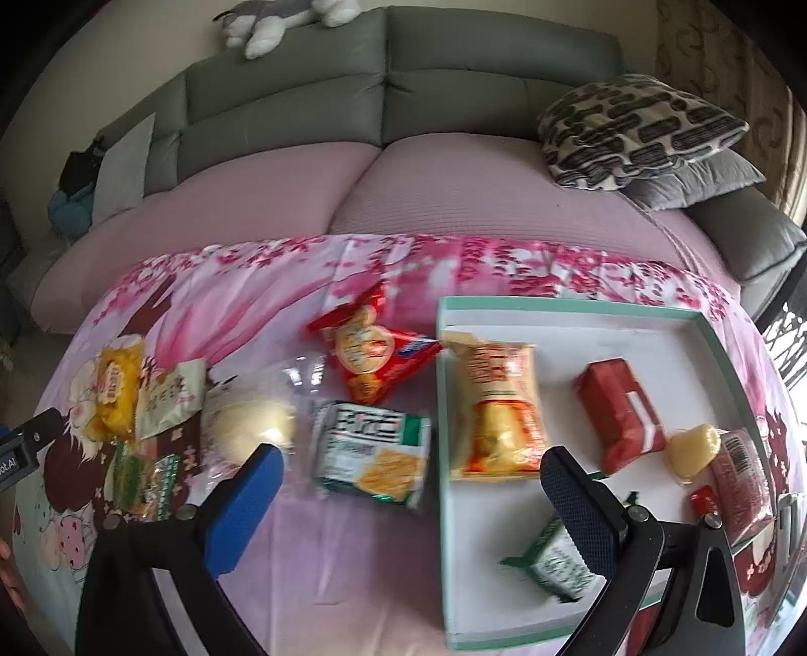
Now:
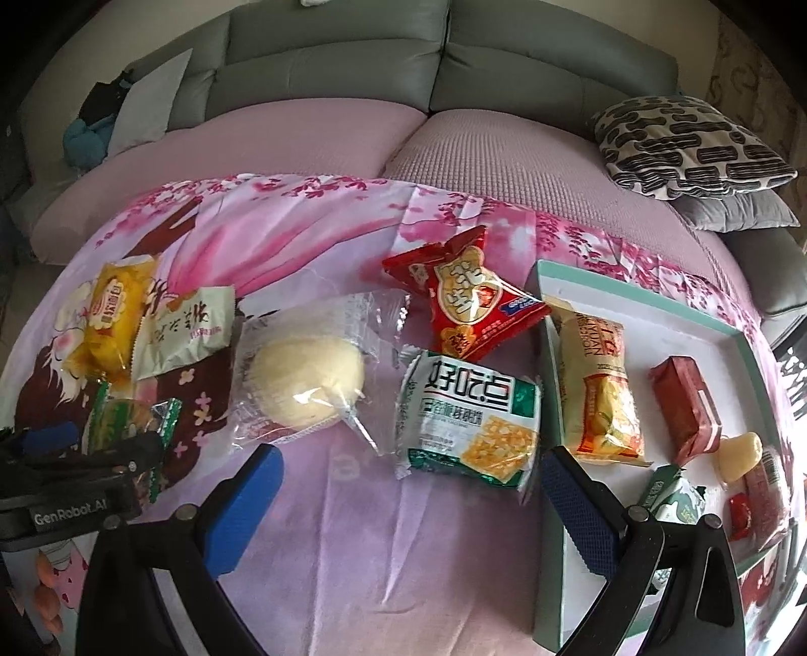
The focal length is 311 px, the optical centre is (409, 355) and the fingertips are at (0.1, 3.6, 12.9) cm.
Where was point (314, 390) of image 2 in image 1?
[249, 440]
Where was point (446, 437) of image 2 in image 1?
[345, 467]
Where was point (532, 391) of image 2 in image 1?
[419, 423]
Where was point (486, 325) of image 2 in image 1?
[387, 370]
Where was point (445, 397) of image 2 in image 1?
[344, 436]
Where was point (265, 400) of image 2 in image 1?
[221, 449]
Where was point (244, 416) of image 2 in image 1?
[213, 460]
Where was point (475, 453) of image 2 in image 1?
[368, 478]
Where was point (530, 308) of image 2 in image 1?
[424, 349]
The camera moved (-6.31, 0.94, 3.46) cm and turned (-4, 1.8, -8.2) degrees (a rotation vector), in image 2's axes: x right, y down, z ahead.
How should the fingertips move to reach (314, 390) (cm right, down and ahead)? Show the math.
Same point in image 1: (249, 440)
Lens distortion: too large to triangulate
Estimated depth ≈ 12.6 cm
Right of the camera ≈ -4.0 cm
Down from the camera ≈ 1.5 cm
Offset = (right, down, depth) - fingertips = (-4.0, 1.5, 12.6) - (0.1, 3.6, 12.9) = (-4.1, -2.1, -0.3) cm
Between the fingers? no
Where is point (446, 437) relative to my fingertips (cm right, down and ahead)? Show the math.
Same point in image 1: (345, 467)
Lens distortion: small
Without the rotation = (345, 467) rotated by (4, -1.8, 8.2) degrees = (323, 433)
Parallax in x = 323 - 446 = -123 px
Pixels from centre = 323 - 409 = -86 px
Depth = (focal length × move right - pixels from centre × move ahead) / parallax = (311 × (-6.31) - (-86) × 3.46) / (-123) = (-1962.41 - (-297.56)) / (-123) = -1664.85 / (-123) = 13.5 cm
Right of the camera = (x - centre x) × depth / focal length = (446 - 409) × 13.5 / 311 = 1.6 cm
Down from the camera = (y - centre y) × depth / focal length = (437 - 355) × 13.5 / 311 = 3.6 cm
Offset = (right, down, depth) - fingertips = (1.6, 3.6, 13.5) - (0.1, 3.6, 12.9) = (1.5, 0.0, 0.6) cm
Between the fingers? maybe
